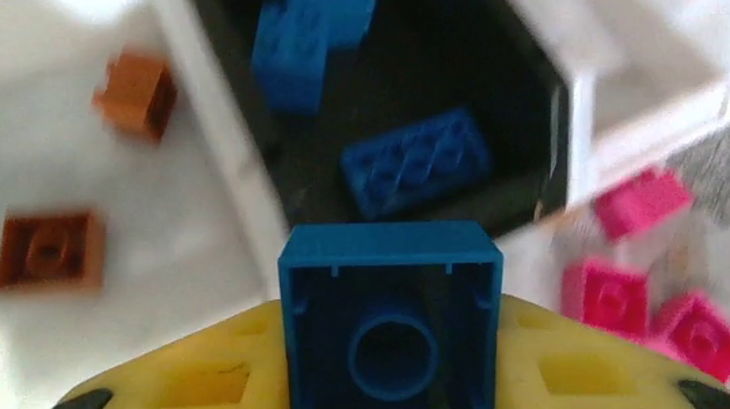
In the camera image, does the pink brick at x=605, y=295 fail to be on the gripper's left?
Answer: yes
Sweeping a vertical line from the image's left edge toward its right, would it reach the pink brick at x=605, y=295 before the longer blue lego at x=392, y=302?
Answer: no
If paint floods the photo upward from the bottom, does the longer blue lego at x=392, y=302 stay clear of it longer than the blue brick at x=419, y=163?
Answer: no
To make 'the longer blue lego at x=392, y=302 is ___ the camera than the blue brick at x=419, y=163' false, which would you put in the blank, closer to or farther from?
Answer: farther from
